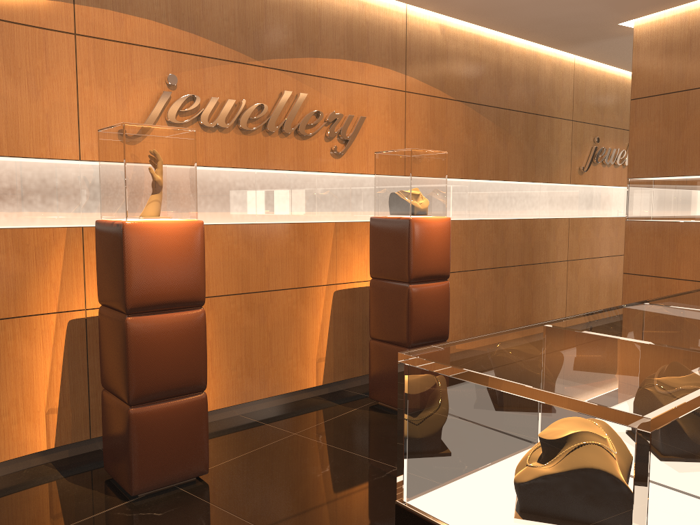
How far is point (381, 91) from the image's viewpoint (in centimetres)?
522

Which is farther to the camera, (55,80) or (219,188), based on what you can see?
(219,188)

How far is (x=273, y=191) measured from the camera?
15.1 feet

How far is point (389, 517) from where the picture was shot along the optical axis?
308cm

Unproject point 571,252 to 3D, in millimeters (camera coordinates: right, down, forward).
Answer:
(2698, -121, 7373)

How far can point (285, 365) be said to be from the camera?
4.77 metres

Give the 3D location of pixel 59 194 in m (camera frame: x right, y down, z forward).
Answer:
(-1.74, -0.41, 3.63)

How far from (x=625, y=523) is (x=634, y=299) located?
17.4ft

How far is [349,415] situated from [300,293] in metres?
1.02

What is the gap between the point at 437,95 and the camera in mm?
5666

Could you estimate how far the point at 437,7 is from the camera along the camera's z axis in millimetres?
5302

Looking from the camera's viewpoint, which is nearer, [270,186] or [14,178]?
[14,178]

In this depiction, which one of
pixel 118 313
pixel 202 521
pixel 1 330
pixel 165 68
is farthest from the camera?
pixel 165 68

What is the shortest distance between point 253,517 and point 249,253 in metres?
1.98

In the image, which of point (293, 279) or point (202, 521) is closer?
point (202, 521)

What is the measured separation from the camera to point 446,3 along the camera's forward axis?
204 inches

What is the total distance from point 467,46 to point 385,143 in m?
1.47

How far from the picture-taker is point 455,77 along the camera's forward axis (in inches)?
229

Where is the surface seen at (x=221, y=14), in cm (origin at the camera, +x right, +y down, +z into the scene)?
(-89, -172, 422)

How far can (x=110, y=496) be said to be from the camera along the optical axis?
3.30 m

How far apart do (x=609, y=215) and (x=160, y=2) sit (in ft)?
20.3

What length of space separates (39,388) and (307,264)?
2.08 m

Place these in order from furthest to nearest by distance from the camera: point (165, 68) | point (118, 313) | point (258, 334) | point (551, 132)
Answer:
1. point (551, 132)
2. point (258, 334)
3. point (165, 68)
4. point (118, 313)
